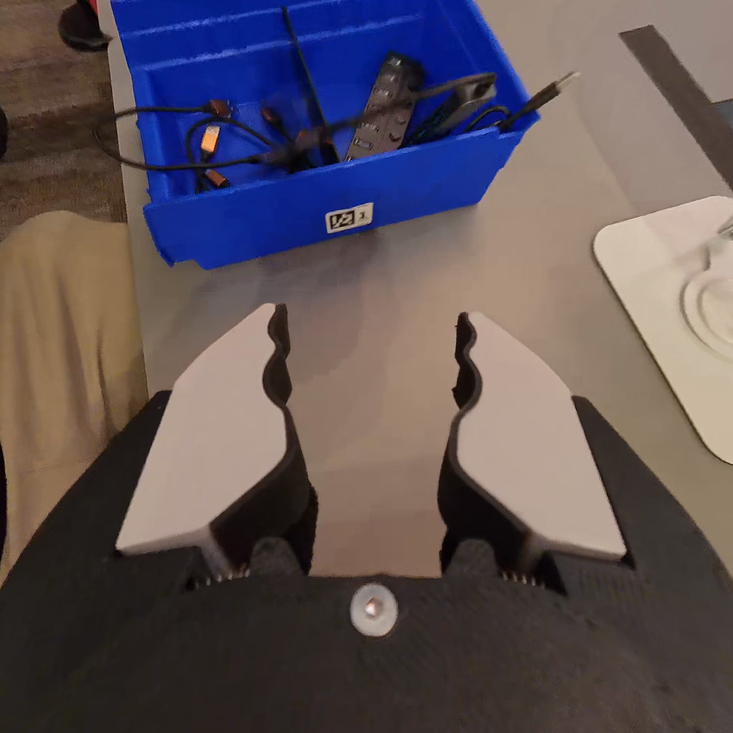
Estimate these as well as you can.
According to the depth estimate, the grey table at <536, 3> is 44.9 centimetres from the camera.
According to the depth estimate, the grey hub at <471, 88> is 24.8 centimetres from the camera.
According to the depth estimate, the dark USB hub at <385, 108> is 30.6 centimetres from the camera.
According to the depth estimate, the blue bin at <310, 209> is 29.4 centimetres from the camera.
